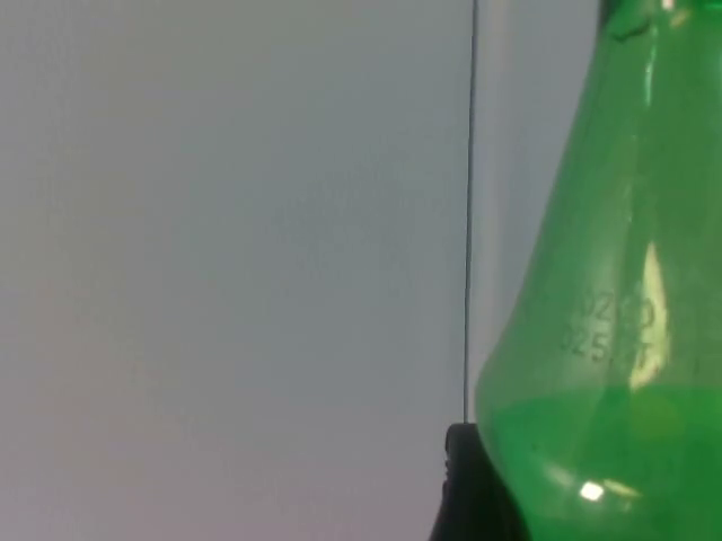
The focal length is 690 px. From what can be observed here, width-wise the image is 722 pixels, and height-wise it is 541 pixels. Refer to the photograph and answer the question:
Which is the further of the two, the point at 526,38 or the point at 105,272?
the point at 526,38

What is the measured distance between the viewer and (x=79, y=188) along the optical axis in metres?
0.345

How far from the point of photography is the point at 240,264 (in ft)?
1.259

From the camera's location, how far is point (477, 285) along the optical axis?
42.2cm

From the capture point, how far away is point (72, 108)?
13.44 inches

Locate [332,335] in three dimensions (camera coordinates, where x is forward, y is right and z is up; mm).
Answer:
(403, -19, -31)

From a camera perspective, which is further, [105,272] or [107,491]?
[107,491]

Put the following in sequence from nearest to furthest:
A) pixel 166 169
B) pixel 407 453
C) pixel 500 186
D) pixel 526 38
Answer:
pixel 166 169 → pixel 526 38 → pixel 500 186 → pixel 407 453

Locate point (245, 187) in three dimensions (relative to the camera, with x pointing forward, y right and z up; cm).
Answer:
(37.5, -6.5, 5.2)

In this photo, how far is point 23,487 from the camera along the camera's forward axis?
0.375 m

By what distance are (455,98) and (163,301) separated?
19.9cm

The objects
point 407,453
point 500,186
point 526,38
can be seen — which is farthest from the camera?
point 407,453

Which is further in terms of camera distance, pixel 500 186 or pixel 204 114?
pixel 500 186

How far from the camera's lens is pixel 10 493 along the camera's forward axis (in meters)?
0.373

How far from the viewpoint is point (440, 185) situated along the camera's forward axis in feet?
1.345

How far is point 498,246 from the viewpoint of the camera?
16.34 inches

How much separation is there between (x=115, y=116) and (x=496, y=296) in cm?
23.7

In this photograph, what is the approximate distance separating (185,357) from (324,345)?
0.078 meters

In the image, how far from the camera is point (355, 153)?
0.390 metres

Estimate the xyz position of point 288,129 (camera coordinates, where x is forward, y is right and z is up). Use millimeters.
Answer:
(375, -42, 83)

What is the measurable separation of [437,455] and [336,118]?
22.4 cm

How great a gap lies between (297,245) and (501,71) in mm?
153

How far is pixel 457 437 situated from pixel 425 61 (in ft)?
1.041
